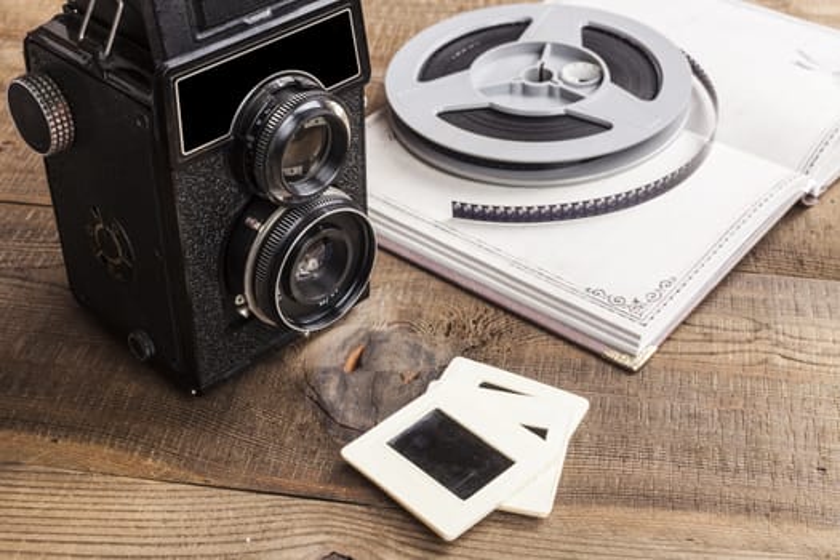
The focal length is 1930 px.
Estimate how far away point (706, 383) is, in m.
0.711
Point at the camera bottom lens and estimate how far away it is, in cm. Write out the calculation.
Pixel: (303, 261)
Opposite edges: (242, 285), (373, 232)
Apparent span = √((373 - 242)² + (285 - 232)²) = 141 px
Real span ≈ 5.0 cm
Distance from the camera = focal length · real span / apparent span = 1930 · 5.0 / 141 = 68.4 cm
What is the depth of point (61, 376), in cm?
71.0
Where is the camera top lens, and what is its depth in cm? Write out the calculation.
Pixel: (292, 138)
Opposite edges: (279, 202), (303, 76)
Apparent span = √((303 - 279)² + (202 - 76)²) = 128 px
Real span ≈ 4.4 cm
Distance from the camera = focal length · real span / apparent span = 1930 · 4.4 / 128 = 66.3 cm
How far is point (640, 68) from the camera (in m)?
0.841
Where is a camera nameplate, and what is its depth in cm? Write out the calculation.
Pixel: (237, 88)
Opposite edges: (175, 120), (354, 29)
Apparent span = √((354 - 175)² + (120 - 29)²) = 201 px
Real span ≈ 6.7 cm
Distance from the camera = focal length · real span / apparent span = 1930 · 6.7 / 201 = 64.3 cm
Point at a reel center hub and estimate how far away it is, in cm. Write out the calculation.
Pixel: (536, 77)
Opposite edges: (472, 79), (608, 72)
Apparent span = √((608 - 472)² + (79 - 72)²) = 136 px
Real span ≈ 5.9 cm
Distance from the camera = focal length · real span / apparent span = 1930 · 5.9 / 136 = 83.7 cm
